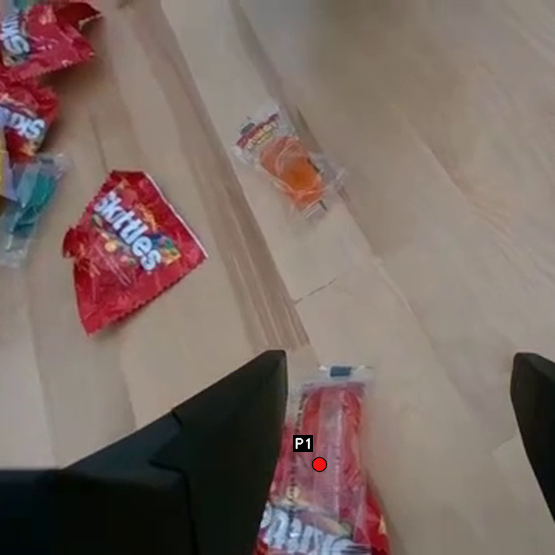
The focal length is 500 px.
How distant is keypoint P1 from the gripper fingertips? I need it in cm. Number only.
10.2

